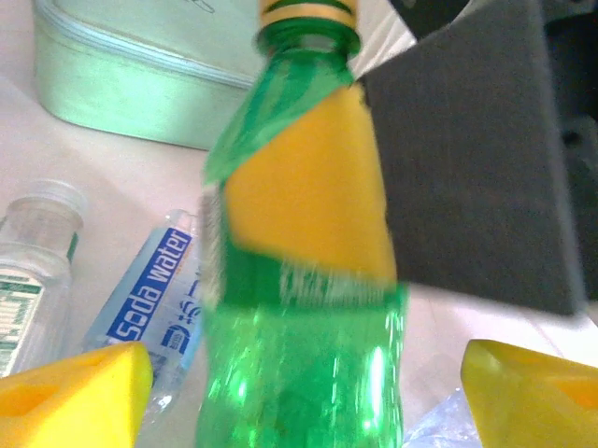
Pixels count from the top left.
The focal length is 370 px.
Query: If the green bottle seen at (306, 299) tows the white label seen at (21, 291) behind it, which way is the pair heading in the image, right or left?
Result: Right
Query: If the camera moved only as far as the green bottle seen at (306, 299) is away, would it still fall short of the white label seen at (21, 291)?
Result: Yes
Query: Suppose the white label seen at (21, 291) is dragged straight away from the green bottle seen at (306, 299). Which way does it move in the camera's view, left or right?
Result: Left
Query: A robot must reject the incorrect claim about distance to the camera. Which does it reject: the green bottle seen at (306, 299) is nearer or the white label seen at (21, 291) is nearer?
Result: The white label is nearer
